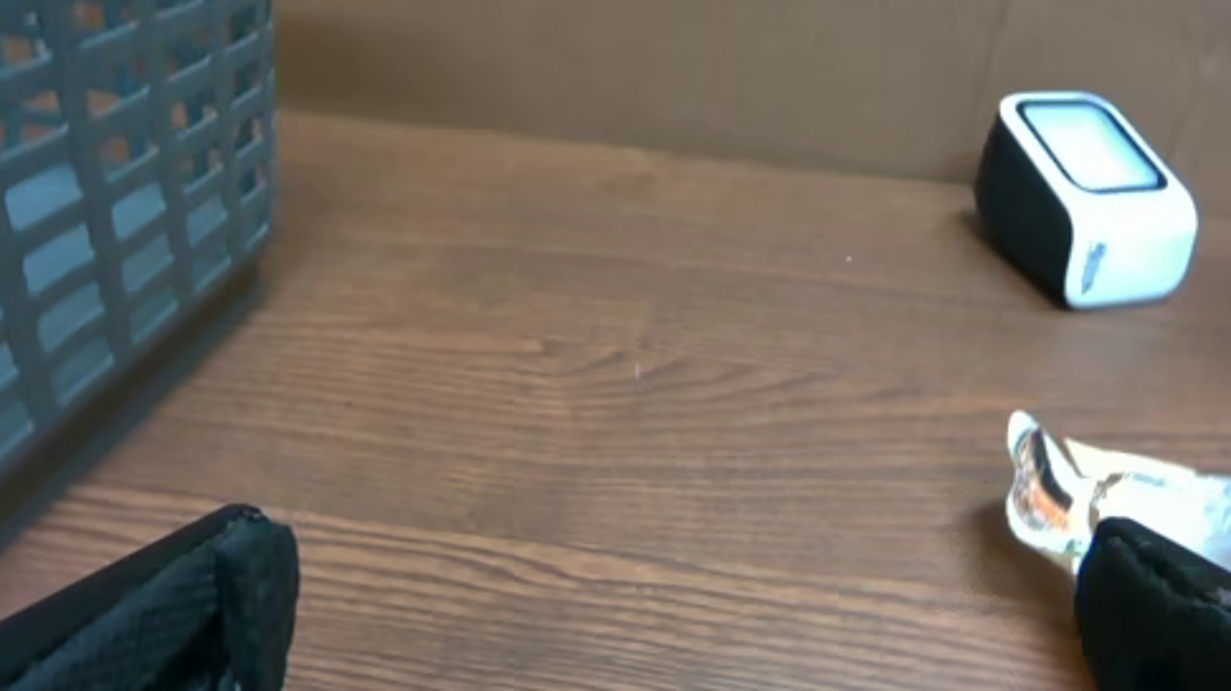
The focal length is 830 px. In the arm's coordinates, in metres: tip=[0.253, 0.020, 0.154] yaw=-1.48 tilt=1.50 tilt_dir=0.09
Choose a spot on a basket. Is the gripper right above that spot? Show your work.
Basket: pixel (72, 79)
Where the gripper would land: below the image
Gap right in the image ≈ -0.184 m
Gap up in the image ≈ 0.175 m
Image right, in the arm's axes = (cos(yaw), sin(yaw)) = (cos(-1.48), sin(-1.48)) = (0.091, -0.996)
Image up, in the arm's axes = (-sin(yaw), cos(yaw)) = (0.996, 0.091)
Move = gap right × image right + gap up × image up = -0.184 × (0.091, -0.996) + 0.175 × (0.996, 0.091) = (0.158, 0.199) m
Target = tip + move = (0.253, 0.020) + (0.158, 0.199) = (0.411, 0.219) m
Length of the move = √(0.158² + 0.199²) = 0.254 m
Lined up (within 0.02 m)? 0.254 ≥ 0.02, so no
